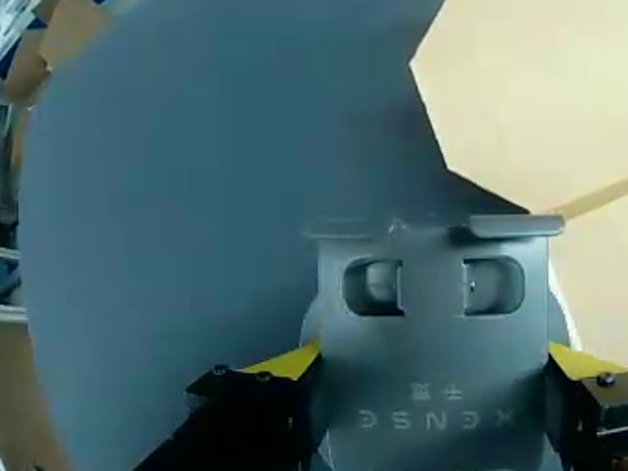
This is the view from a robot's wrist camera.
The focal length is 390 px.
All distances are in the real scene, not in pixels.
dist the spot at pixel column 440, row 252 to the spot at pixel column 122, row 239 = 33 centimetres
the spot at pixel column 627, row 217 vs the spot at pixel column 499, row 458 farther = the spot at pixel column 627, row 217
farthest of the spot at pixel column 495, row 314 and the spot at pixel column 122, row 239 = the spot at pixel column 122, row 239
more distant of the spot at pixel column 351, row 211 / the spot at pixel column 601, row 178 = the spot at pixel column 351, row 211
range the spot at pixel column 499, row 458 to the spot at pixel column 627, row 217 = 21 centimetres
